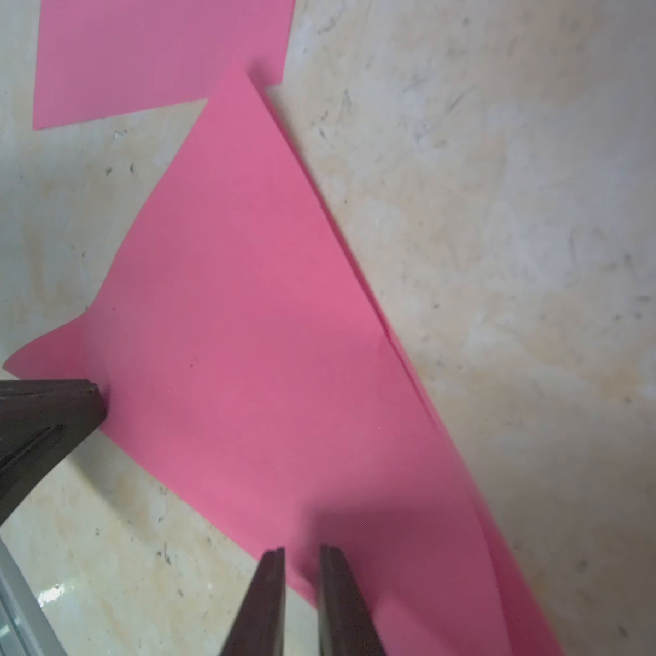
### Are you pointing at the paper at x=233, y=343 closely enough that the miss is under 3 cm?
No

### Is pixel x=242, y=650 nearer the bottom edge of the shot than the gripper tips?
Yes

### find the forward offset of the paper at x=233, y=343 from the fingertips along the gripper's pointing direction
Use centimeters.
Approximately 3.9 cm

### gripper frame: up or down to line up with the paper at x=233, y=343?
Up

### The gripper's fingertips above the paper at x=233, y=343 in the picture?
No

